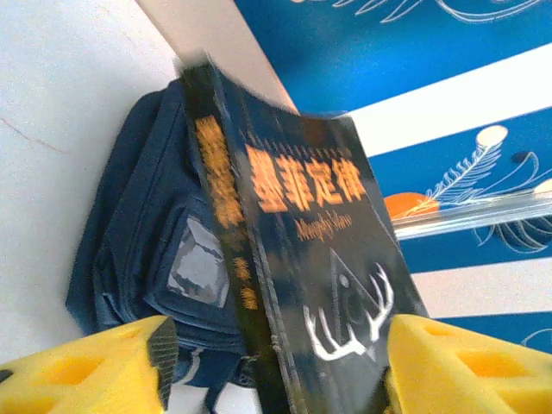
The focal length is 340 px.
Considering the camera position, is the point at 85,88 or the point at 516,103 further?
the point at 516,103

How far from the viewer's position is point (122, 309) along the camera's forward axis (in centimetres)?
28.4

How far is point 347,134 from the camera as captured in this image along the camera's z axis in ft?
0.744

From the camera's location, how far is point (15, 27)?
322mm

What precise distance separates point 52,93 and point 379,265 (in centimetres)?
35.4

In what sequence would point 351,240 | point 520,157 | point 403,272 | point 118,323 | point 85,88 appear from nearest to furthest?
point 351,240 → point 403,272 → point 118,323 → point 85,88 → point 520,157

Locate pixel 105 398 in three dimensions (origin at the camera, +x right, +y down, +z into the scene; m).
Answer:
(-0.031, 0.035, 0.060)

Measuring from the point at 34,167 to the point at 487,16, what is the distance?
582 millimetres

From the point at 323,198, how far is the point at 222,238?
0.235 ft

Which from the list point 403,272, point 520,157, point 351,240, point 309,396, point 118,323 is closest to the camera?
point 309,396

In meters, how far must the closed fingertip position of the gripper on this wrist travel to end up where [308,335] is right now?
0.047

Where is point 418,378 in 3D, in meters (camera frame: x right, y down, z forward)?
(0.032, 0.040, 0.077)

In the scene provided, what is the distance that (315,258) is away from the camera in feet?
0.516

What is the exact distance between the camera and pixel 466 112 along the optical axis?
59.1 centimetres

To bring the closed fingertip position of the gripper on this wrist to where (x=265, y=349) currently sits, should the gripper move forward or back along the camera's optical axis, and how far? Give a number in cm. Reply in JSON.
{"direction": "forward", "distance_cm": 2.7}

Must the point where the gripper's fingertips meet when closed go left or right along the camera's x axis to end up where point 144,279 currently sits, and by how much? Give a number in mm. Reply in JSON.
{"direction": "left", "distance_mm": 117}

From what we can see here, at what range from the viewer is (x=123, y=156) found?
14.32 inches

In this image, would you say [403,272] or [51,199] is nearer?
[403,272]

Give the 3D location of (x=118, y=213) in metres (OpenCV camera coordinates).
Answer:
(-0.141, 0.007, 0.301)

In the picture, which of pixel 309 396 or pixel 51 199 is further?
pixel 51 199

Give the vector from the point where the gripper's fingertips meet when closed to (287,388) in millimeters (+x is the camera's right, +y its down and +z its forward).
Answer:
(2, 29, 25)

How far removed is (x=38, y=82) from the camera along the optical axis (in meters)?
0.331

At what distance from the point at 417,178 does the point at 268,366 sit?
0.705 metres

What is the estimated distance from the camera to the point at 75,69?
0.371m

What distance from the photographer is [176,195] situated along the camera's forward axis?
0.333 m

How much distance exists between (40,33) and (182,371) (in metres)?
0.374

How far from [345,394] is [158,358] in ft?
0.299
